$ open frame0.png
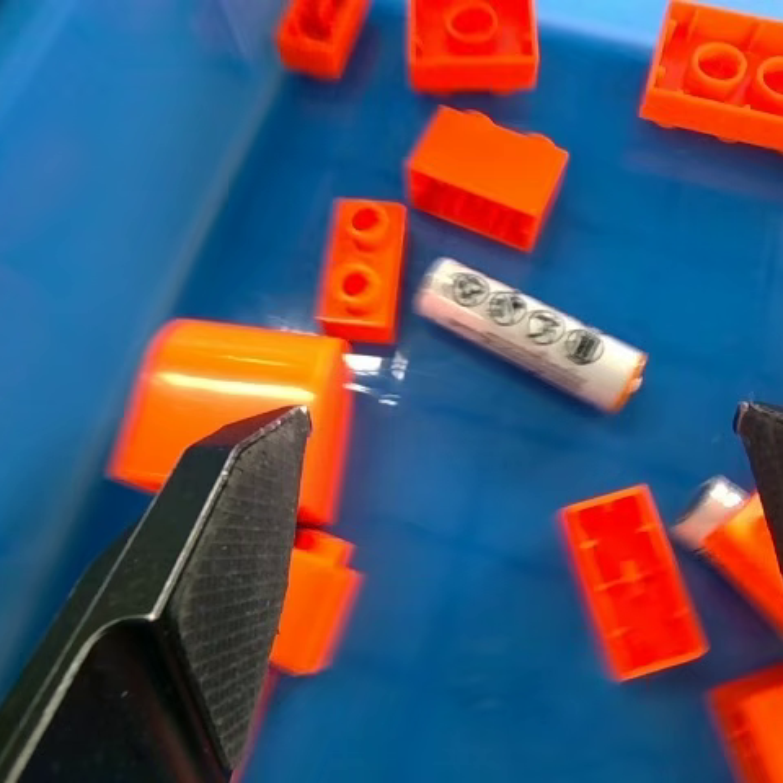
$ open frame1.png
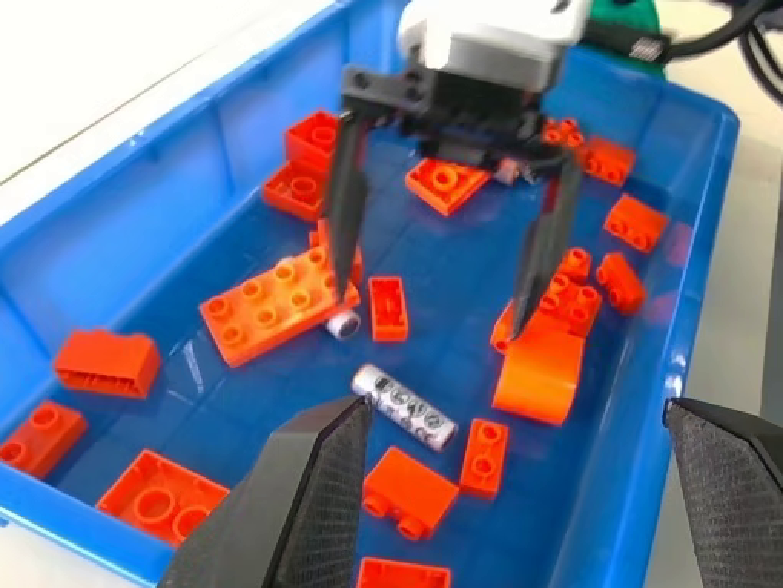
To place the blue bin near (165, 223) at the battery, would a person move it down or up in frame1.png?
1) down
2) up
1
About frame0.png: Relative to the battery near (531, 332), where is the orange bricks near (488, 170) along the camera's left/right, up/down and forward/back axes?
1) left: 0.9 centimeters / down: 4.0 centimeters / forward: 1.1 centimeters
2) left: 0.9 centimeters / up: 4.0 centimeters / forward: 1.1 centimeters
2
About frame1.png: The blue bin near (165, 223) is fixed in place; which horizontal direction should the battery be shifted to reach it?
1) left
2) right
1
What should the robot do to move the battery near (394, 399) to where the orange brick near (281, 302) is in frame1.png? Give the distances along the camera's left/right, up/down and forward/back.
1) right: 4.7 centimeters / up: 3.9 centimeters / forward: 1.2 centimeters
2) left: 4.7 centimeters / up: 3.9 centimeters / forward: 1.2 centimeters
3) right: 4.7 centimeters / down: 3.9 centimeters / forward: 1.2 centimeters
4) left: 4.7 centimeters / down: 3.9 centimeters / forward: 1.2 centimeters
2
